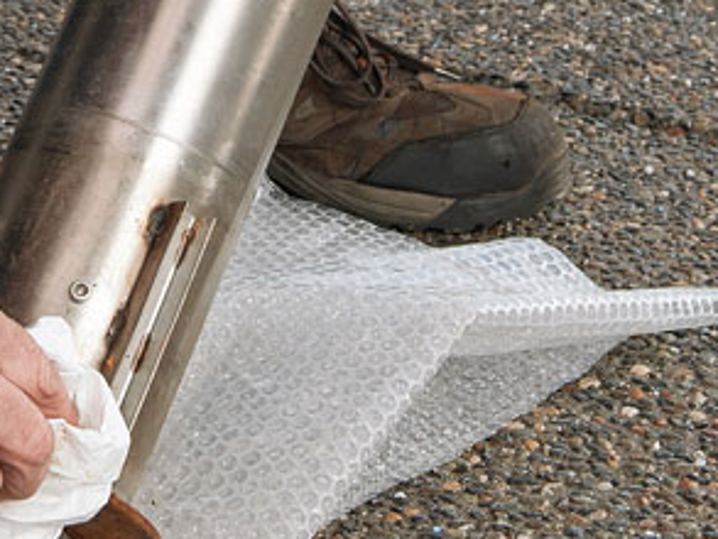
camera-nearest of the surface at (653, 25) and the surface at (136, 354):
surface at (136, 354)
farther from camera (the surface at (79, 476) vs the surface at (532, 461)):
surface at (532, 461)
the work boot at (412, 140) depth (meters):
1.4
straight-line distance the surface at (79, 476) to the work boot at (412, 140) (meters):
0.4
